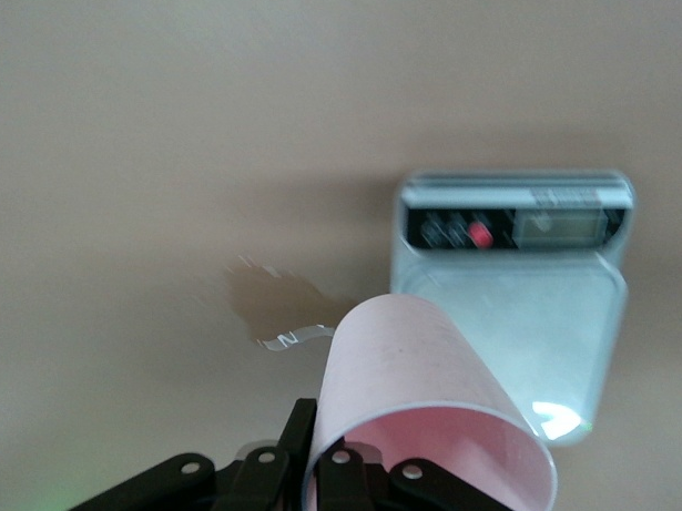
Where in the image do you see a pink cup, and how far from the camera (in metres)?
(x=417, y=401), 0.126 metres
